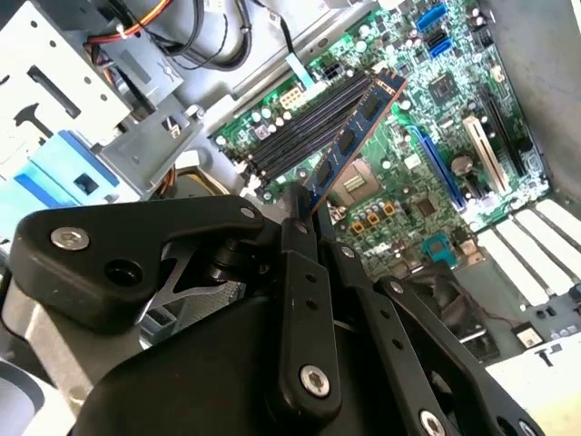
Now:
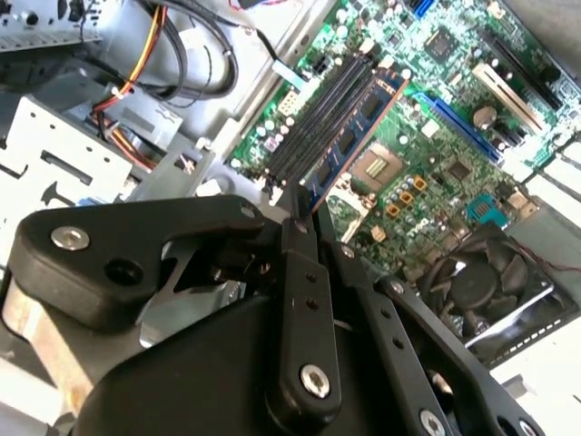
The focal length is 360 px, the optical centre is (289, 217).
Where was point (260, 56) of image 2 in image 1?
[274, 44]
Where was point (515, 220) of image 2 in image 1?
[462, 264]
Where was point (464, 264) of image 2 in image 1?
hidden
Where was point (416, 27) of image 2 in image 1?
[427, 65]
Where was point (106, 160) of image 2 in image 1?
[103, 97]
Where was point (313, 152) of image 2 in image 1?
[300, 152]
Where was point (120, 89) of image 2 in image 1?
[126, 29]
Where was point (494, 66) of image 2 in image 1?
[482, 122]
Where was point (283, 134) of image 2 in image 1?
[277, 126]
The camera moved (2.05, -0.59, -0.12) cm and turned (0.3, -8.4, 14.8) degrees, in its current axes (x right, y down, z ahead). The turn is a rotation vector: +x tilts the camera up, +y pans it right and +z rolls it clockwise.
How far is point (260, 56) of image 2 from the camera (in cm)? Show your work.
Match in image 1: (274, 44)
Lens distortion: small
Corrected for the turn = (274, 44) rotated by (-0.3, 8.4, -14.8) degrees = (283, 50)
Parallax in x = 283 − 260 = 23 px
Pixels from centre = 283 − 289 = -6 px
Depth = (focal length × move right − pixels from centre × move ahead) / parallax = (360 × 2.05 − (-6) × (-0.12)) / 23 = (738 − 0.72) / 23 = 737.28 / 23 = 32.1 cm
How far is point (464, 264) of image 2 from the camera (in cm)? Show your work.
Match in image 1: hidden, so can't triangulate
Estimated depth ≈ 31.6 cm
